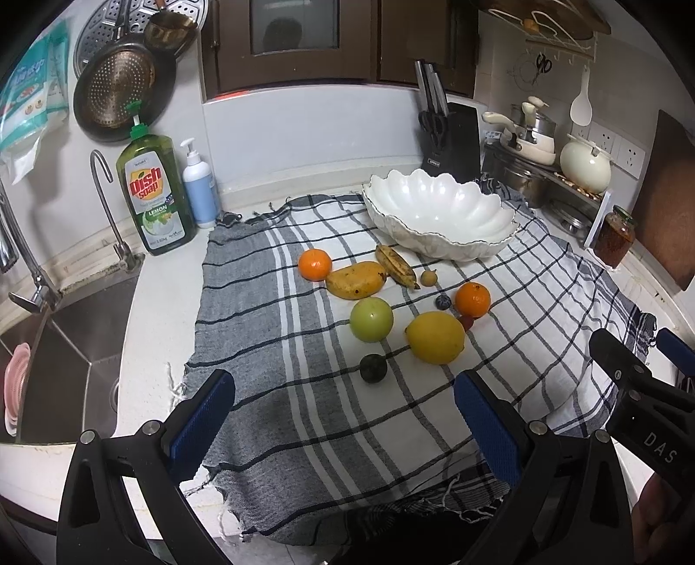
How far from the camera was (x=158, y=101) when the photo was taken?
1.034ft

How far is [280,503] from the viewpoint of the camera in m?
0.171

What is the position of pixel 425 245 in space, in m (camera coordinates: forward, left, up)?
(0.357, -0.113, 0.069)

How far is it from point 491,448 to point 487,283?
1.160 ft

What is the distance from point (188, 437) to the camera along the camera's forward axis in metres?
0.064

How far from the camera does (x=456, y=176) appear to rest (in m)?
0.581

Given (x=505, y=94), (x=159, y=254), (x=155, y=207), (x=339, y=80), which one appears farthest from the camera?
(x=505, y=94)

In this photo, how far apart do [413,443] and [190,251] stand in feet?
1.526

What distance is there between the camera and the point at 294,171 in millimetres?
552

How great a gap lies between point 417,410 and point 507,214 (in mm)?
394

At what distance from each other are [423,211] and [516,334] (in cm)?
31.3

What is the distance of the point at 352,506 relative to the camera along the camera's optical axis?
0.176 m

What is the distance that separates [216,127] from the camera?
414mm

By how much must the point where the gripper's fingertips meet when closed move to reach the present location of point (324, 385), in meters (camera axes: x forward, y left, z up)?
(0.128, 0.020, -0.056)

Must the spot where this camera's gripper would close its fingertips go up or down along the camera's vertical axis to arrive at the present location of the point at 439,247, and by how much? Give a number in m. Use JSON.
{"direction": "up", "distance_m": 0.100}

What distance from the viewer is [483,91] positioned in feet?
1.877

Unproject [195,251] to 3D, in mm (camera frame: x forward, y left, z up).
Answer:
(432, 274, 80)

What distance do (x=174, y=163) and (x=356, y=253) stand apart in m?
0.359

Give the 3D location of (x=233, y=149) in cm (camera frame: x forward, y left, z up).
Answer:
(46.3, 23.2, 30.2)

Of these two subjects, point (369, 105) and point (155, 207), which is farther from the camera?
point (369, 105)

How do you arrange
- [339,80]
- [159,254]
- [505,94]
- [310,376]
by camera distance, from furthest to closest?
1. [505,94]
2. [339,80]
3. [159,254]
4. [310,376]

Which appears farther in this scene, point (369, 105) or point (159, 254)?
point (369, 105)

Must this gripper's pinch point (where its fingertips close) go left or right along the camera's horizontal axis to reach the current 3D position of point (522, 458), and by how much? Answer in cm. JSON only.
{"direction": "right", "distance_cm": 5.0}

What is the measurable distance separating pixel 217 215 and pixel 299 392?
16.00 inches

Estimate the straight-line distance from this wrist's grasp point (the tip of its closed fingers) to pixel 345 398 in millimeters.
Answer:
136

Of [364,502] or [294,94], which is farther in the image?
[294,94]

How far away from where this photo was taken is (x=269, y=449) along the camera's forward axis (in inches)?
8.19
